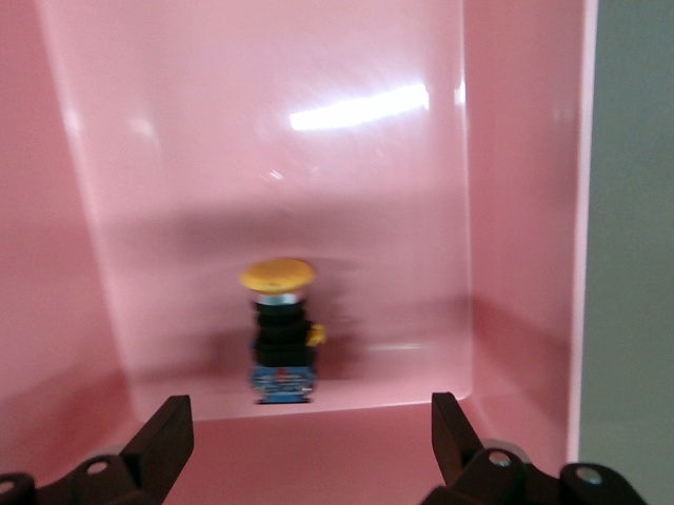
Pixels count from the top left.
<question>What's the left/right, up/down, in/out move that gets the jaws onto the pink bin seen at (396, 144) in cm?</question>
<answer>Right 4.4 cm; up 11.3 cm; forward 7.9 cm.</answer>
